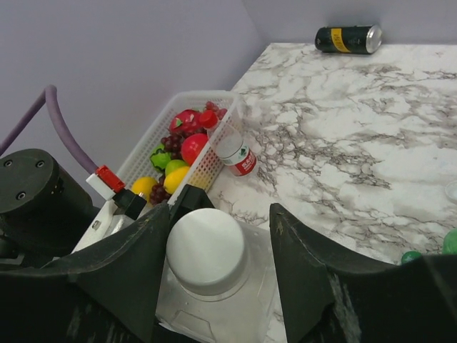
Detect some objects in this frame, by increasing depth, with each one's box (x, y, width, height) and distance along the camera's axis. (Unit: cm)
- green round object: [401, 251, 20, 13]; 37.0 cm
- yellow lemon: [164, 166, 26, 28]; 58.5 cm
- black can: [315, 25, 67, 29]; 60.9 cm
- white plastic basket: [117, 91, 127, 114]; 60.9 cm
- red apple: [181, 134, 27, 31]; 61.1 cm
- green lime: [165, 159, 24, 17]; 65.4 cm
- red grape bunch: [204, 101, 24, 19]; 65.6 cm
- red grape bunch: [161, 134, 23, 25]; 68.8 cm
- green round object: [150, 144, 21, 29]; 70.2 cm
- red dragon fruit: [169, 109, 33, 26]; 70.3 cm

